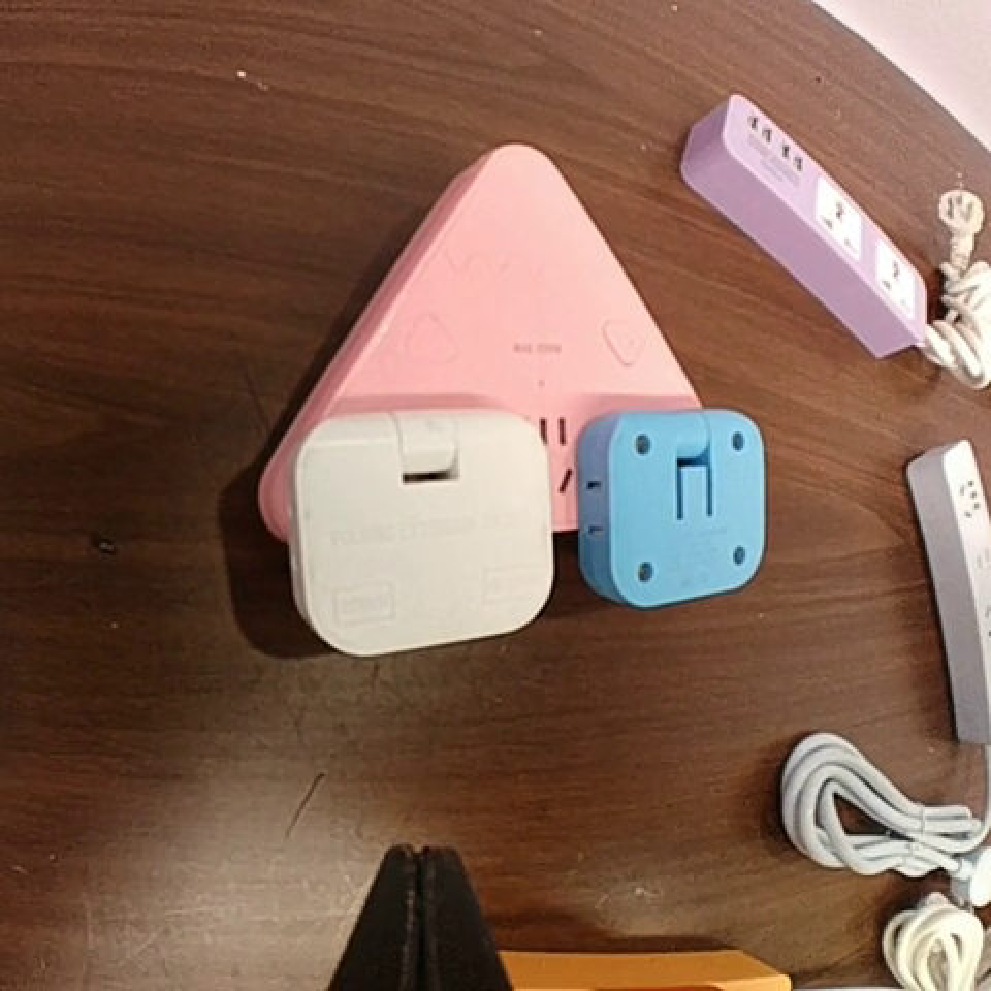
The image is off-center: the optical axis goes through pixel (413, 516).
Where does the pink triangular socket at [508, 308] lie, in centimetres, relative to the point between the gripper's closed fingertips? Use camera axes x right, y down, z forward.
[2.5, -11.0, 9.4]
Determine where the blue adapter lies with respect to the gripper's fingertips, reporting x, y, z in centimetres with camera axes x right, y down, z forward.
[7.4, -5.2, 9.9]
